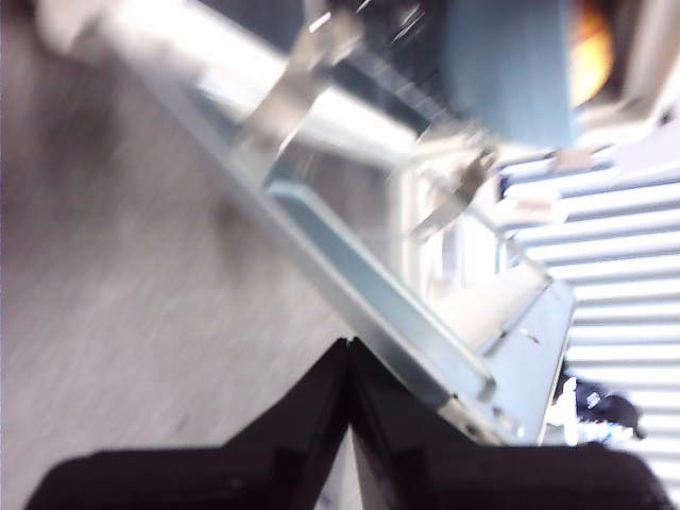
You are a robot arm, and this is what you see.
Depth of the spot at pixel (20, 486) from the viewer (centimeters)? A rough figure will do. Depth: 15 centimeters.
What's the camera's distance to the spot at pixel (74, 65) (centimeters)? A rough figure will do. 18 centimeters or so.
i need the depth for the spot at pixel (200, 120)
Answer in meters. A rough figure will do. I'd estimate 0.14 meters.
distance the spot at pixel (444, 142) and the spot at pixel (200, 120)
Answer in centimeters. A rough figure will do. That's roughly 24 centimeters.
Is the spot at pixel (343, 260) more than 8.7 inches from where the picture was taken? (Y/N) N.
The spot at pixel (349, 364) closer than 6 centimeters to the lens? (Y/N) N.
